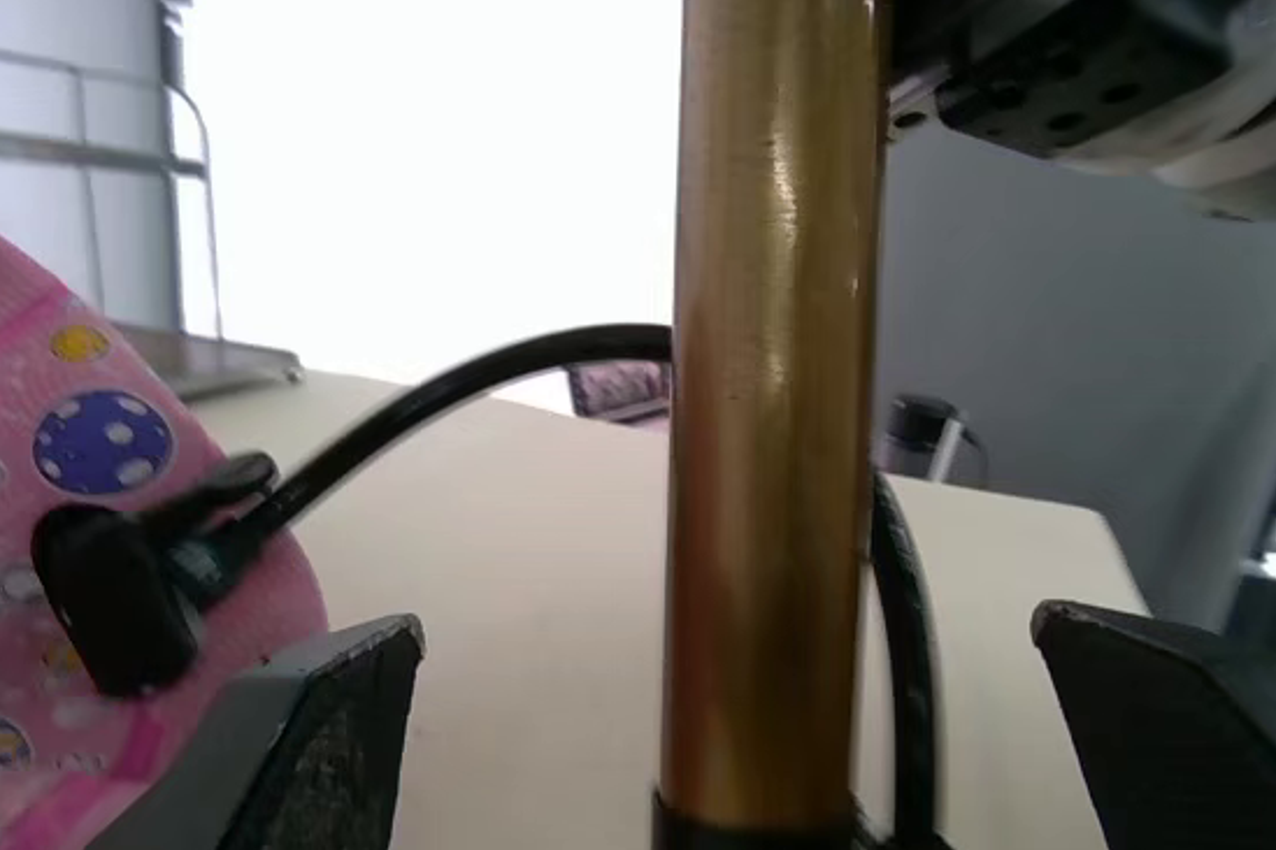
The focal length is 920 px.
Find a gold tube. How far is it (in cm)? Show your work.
Position in the image: (779, 107)
Edge pixels: (674, 406), (867, 412)
Size in pixels = sqrt((867 - 674)^2 + (412 - 406)^2) = 193 px
Real size: about 2.1 cm
Depth = focal length * real size / size in pixels = 920 * 2.1 / 193 = 10.0 cm
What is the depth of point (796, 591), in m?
0.09
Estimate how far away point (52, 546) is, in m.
0.14
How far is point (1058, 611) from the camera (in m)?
0.09
